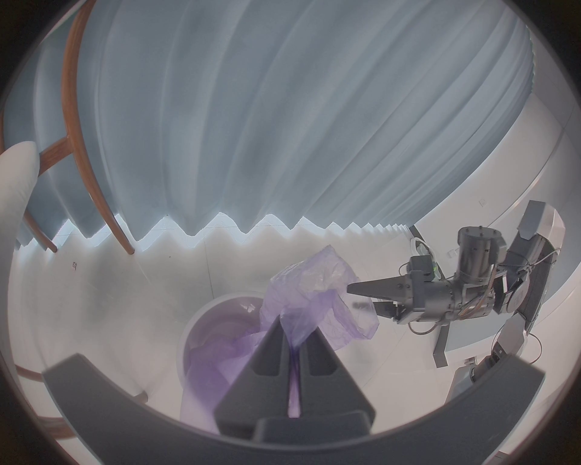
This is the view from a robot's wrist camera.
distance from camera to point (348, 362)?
0.499 m
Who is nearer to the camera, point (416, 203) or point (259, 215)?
Point (259, 215)
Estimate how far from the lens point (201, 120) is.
0.223 m
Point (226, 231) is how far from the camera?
0.595 m
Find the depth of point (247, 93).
0.252 m
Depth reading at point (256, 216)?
0.533 m
